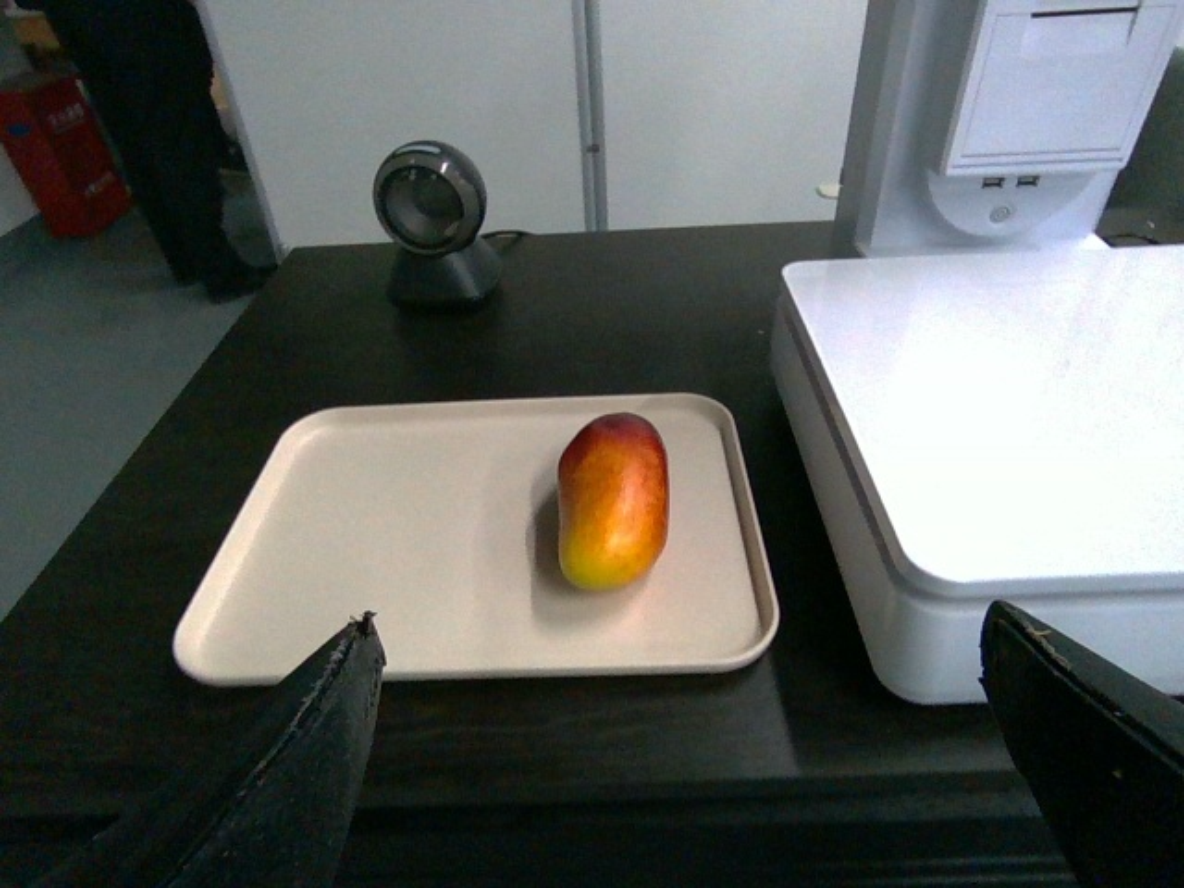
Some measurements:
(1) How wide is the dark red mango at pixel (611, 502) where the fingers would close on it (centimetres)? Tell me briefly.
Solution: The dark red mango at pixel (611, 502) measures 5.9 cm across.
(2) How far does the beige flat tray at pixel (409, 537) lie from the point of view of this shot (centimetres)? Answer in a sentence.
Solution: The beige flat tray at pixel (409, 537) sits 43.5 cm from the camera.
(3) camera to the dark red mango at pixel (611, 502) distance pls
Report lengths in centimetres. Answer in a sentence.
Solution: Relative to the camera, the dark red mango at pixel (611, 502) sits at a depth of 37.5 cm.
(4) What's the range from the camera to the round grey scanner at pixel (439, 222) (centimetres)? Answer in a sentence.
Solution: The round grey scanner at pixel (439, 222) appears at a camera distance of 63.2 cm.
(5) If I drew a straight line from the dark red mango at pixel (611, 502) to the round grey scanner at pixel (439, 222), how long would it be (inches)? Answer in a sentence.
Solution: The dark red mango at pixel (611, 502) and the round grey scanner at pixel (439, 222) sit about 14.6 in from each other.
